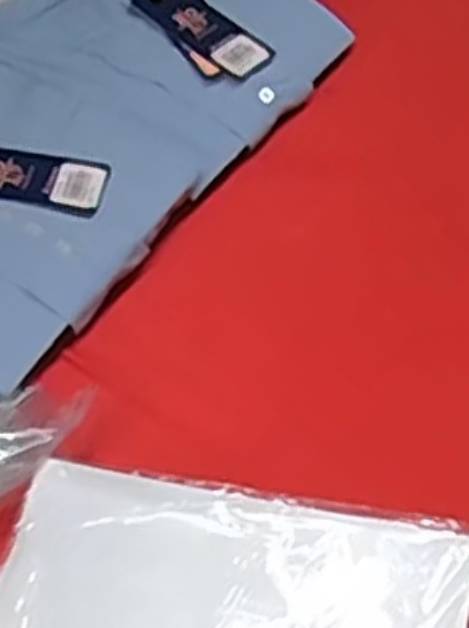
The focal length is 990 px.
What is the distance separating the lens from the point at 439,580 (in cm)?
49.9

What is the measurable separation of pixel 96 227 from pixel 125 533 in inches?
9.31

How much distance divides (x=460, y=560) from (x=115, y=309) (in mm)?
315

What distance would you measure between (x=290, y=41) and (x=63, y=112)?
0.183 metres

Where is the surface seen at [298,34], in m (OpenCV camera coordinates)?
(0.051, -0.216, 0.788)

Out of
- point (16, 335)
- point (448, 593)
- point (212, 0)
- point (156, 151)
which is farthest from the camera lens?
point (212, 0)

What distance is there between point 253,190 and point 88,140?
0.418 feet

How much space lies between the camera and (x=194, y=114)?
755 mm

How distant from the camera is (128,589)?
0.529 m

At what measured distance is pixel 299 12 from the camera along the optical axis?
795 mm

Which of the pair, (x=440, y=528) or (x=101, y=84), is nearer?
(x=440, y=528)

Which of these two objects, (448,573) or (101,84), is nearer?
(448,573)

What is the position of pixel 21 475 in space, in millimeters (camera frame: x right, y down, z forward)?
(-122, 93, 573)

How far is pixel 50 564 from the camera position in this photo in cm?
54.2

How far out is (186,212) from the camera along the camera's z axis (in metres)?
0.739

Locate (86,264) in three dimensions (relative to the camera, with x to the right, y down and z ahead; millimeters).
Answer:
(-99, -32, 682)

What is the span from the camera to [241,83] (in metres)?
0.769

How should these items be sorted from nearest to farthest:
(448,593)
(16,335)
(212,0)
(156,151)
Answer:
1. (448,593)
2. (16,335)
3. (156,151)
4. (212,0)

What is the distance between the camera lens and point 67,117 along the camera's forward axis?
0.751 m

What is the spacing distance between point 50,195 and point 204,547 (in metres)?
0.295

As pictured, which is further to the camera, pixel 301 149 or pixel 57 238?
pixel 301 149

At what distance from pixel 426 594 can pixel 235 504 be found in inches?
4.55

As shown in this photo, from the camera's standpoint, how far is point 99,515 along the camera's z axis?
55.0 cm
